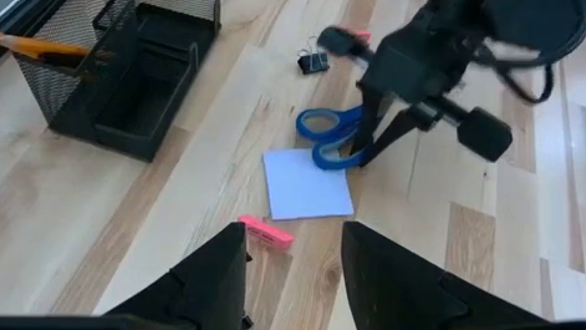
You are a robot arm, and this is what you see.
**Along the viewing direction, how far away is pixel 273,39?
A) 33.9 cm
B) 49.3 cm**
B) 49.3 cm

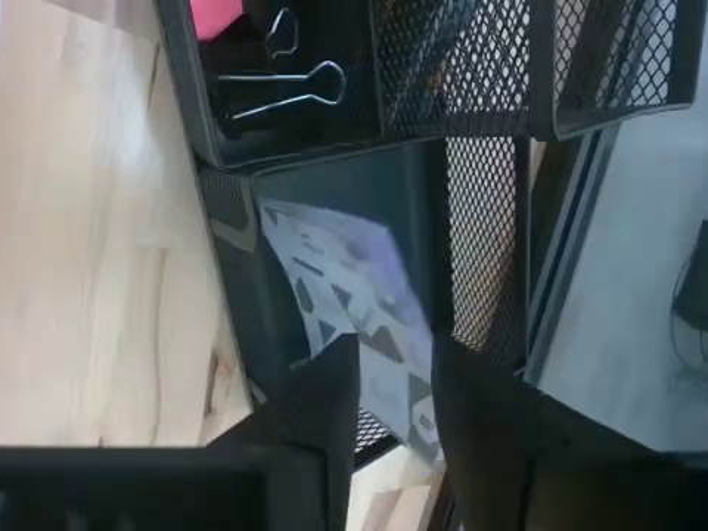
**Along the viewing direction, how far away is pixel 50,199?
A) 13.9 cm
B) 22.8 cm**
A) 13.9 cm

